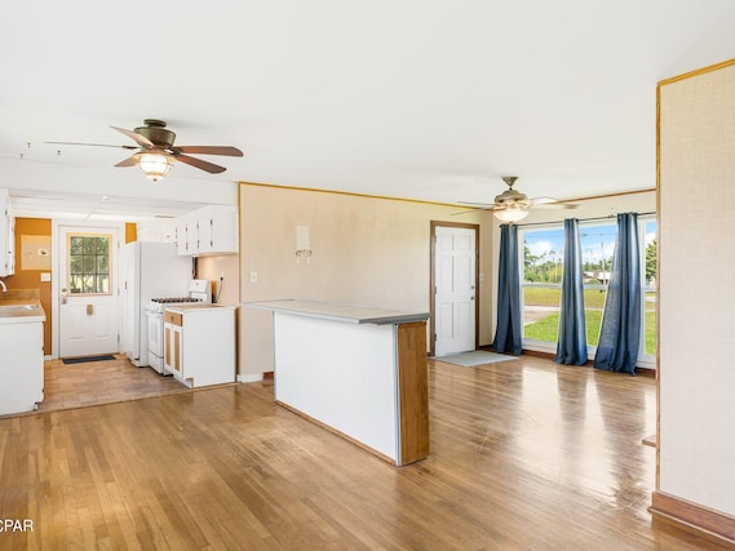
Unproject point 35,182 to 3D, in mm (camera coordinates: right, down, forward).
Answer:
(-3103, -869, 4365)

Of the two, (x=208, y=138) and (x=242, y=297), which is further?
(x=242, y=297)

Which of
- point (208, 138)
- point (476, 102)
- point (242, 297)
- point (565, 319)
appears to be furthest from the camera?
point (565, 319)

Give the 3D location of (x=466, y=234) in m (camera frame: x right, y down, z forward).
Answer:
(1.60, -0.67, 7.73)

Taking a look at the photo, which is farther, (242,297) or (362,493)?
(242,297)

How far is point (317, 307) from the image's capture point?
389 cm

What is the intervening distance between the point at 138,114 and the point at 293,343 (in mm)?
2222

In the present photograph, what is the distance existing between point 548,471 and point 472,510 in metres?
0.79

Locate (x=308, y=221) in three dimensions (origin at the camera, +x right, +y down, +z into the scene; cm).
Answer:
(-75, -68, 597)

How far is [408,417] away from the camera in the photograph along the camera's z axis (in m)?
3.19

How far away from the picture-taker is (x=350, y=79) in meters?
2.66

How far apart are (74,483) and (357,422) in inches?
72.4

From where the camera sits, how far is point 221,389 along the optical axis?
512cm

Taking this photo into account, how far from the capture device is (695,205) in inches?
98.5

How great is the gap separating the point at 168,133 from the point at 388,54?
5.83 ft

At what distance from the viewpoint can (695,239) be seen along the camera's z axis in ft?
8.22

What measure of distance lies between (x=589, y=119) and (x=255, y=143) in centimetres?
253

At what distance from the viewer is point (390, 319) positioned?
9.96 ft

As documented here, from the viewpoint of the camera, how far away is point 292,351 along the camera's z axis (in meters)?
4.31

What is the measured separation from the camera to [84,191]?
15.1 ft

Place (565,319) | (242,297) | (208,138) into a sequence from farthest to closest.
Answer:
1. (565,319)
2. (242,297)
3. (208,138)

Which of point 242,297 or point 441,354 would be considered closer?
point 242,297

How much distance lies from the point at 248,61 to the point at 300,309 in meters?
1.93
